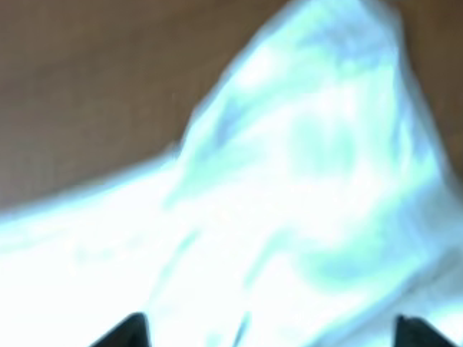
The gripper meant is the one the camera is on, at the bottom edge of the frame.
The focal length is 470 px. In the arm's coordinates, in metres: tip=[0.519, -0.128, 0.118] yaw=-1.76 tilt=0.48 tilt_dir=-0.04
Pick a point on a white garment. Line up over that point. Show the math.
White garment: pixel (294, 231)
Where the gripper would land: (303, 253)
Gap right in the image ~ -0.004 m
Gap up in the image ~ 0.010 m
Image right, in the arm's axes = (cos(yaw), sin(yaw)) = (cos(-1.76), sin(-1.76)) = (-0.188, -0.982)
Image up, in the arm's axes = (-sin(yaw), cos(yaw)) = (0.982, -0.188)
Move = gap right * image right + gap up * image up = -0.004 * (-0.188, -0.982) + 0.010 * (0.982, -0.188) = (0.011, 0.002) m
Goal = tip + move = (0.519, -0.128) + (0.011, 0.002) = (0.530, -0.126) m
Length of the move = sqrt(0.011**2 + 0.002**2) = 0.011 m
Lined up before moving (within 0.02 m)? 0.011 < 0.02, so yes
